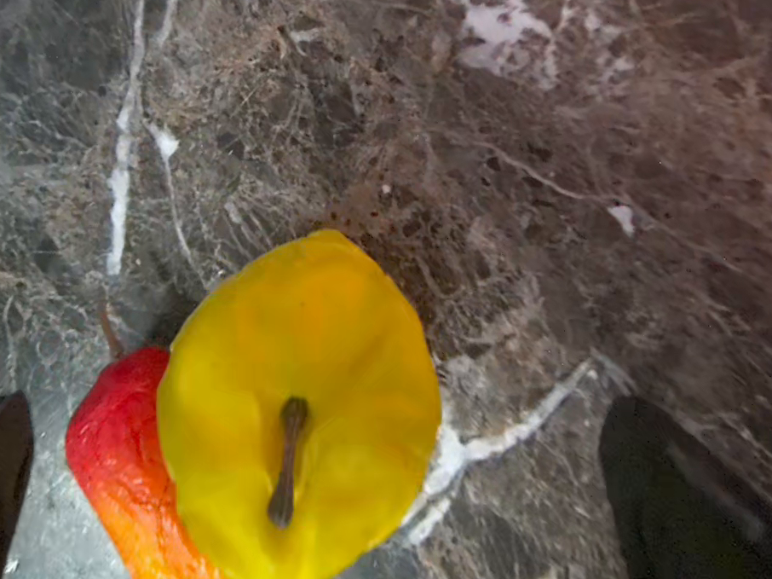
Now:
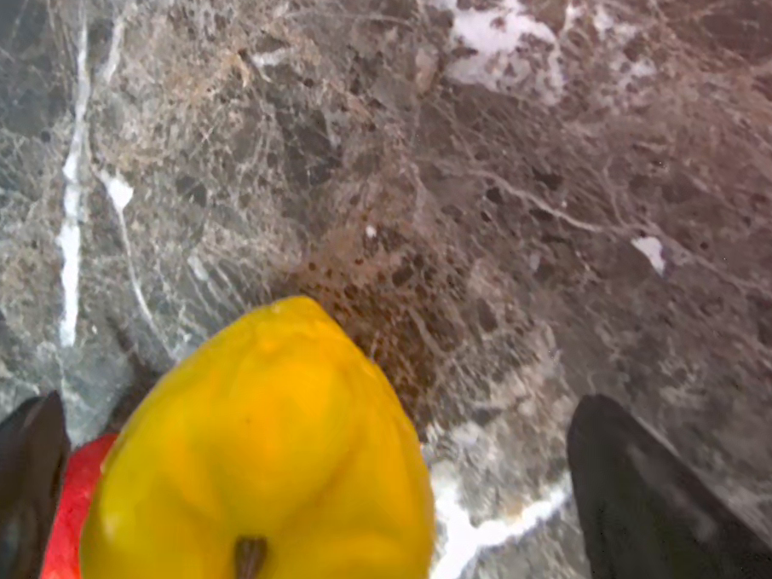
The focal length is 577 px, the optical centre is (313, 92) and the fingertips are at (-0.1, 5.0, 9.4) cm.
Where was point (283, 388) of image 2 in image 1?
[328, 284]
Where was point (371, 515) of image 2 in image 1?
[399, 380]
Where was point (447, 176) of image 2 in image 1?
[454, 145]
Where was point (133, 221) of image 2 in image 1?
[177, 169]
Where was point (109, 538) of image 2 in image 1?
[182, 394]
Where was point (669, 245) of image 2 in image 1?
[638, 213]
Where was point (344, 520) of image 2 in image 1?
[376, 384]
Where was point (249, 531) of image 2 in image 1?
[297, 393]
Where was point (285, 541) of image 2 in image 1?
[325, 403]
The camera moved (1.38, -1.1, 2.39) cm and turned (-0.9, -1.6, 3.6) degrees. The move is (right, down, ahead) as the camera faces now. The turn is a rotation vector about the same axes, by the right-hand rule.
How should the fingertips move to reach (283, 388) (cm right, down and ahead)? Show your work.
Match in image 1: (328, 284)
Lens distortion: small
Without the rotation = (328, 284) rotated by (0.9, 1.6, -3.6) degrees = (356, 272)
Parallax in y = 272 - 388 = -116 px
Pixels from centre = 272 - 92 = 180 px
Depth = (focal length * move down - pixels from centre * move ahead) / parallax = (577 * (-1.1) - 180 * 2.39) / (-116) = (-634.7 - 430.2) / (-116) = -1064.9 / (-116) = 9.2 cm
Right of the camera ≈ -0.5 cm
Down from the camera ≈ 4.4 cm
Offset = (right, down, depth) - fingertips = (-0.5, 4.4, 9.2) - (-0.1, 5.0, 9.4) = (-0.4, -0.6, -0.2) cm
Is that point where the fingertips would close? yes
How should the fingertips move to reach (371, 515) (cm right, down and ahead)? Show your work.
Match in image 1: (399, 380)
Lens distortion: small
Without the rotation = (399, 380) rotated by (0.9, 1.6, -3.6) degrees = (432, 364)
Parallax in y = 364 - 515 = -151 px
Pixels from centre = 364 - 92 = 272 px
Depth = (focal length * move down - pixels from centre * move ahead) / parallax = (577 * (-1.1) - 272 * 2.39) / (-151) = (-634.7 - 650.08) / (-151) = -1284.78 / (-151) = 8.5 cm
Right of the camera ≈ 0.9 cm
Down from the camera ≈ 5.8 cm
Offset = (right, down, depth) - fingertips = (0.9, 5.8, 8.5) - (-0.1, 5.0, 9.4) = (1.0, 0.8, -0.9) cm
Is that point where the fingertips would close? yes
